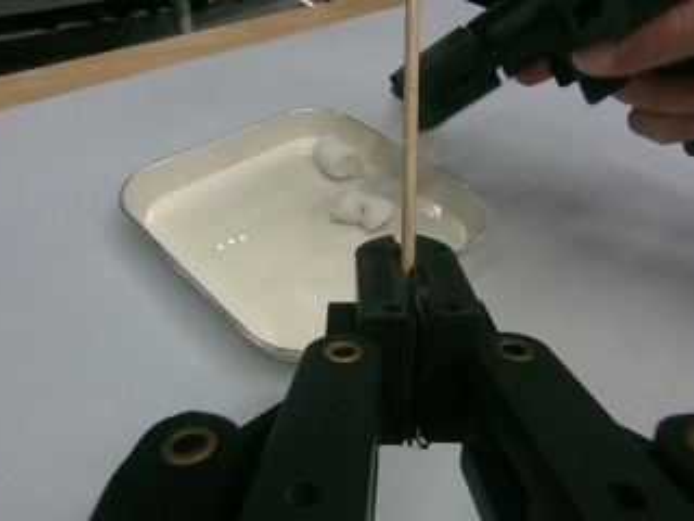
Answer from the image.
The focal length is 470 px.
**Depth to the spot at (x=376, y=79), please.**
0.388 m

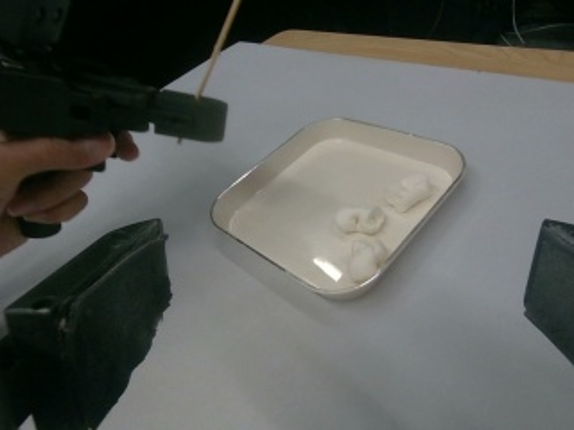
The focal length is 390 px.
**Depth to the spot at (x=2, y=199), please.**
0.218 m

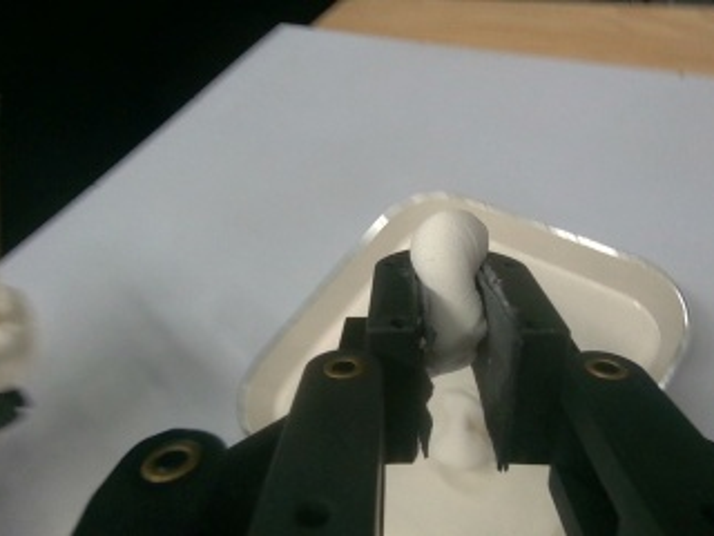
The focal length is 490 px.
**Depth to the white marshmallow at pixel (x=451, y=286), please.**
0.095 m

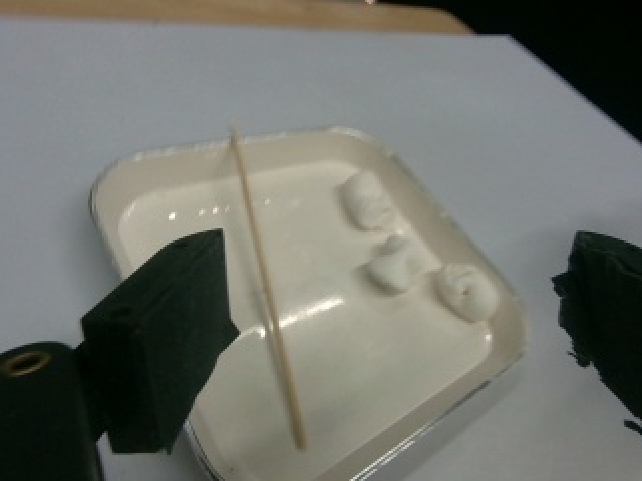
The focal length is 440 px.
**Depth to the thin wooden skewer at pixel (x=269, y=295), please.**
0.180 m

